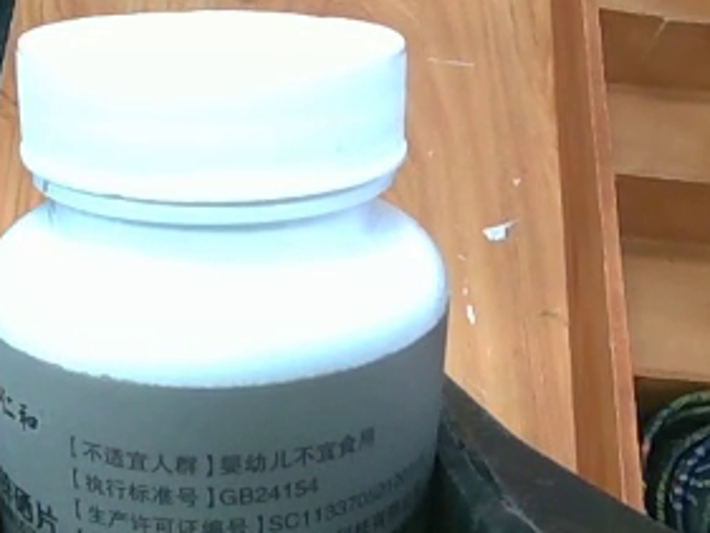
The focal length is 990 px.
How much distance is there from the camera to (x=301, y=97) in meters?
0.083

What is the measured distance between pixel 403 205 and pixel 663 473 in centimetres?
15.8

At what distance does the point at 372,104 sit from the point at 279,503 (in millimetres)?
37

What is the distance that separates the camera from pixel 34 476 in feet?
0.305

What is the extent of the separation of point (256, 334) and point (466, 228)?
1.138 ft

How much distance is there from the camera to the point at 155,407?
8.5cm

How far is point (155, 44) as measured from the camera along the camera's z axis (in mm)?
88

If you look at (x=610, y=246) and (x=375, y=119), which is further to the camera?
(x=610, y=246)

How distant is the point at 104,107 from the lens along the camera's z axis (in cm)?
8.2

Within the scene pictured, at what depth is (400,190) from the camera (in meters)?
0.434

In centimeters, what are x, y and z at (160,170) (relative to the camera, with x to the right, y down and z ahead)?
(-1.7, -0.8, 8.2)

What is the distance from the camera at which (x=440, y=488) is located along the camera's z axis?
0.352 feet

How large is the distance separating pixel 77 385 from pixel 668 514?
10.92 inches

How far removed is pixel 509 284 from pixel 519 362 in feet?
0.115

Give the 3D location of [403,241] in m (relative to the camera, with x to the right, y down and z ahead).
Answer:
(0.005, -0.003, 0.098)

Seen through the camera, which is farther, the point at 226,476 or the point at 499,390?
the point at 499,390

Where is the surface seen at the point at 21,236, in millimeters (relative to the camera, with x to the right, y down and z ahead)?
(-33, -3, 94)

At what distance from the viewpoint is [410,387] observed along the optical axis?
0.096 meters

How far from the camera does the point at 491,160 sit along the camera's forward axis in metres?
0.446
